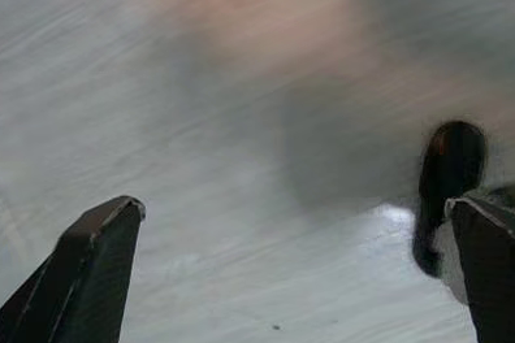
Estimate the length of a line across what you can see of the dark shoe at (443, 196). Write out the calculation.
Real size ≈ 19.4 cm
Opposite edges: (424, 271), (464, 122)
Size in pixels = √((464 - 424)² + (271 - 122)²) = 154 px
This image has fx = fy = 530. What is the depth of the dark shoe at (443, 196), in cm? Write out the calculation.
Depth = focal length · real size / size in pixels = 530 · 19.4 / 154 = 66.8 cm
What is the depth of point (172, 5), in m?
0.664
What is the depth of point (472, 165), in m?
0.611
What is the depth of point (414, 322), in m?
0.673
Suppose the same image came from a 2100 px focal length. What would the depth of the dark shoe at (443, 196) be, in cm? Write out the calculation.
Depth = focal length · real size / size in pixels = 2100 · 19.4 / 154 = 264.5 cm
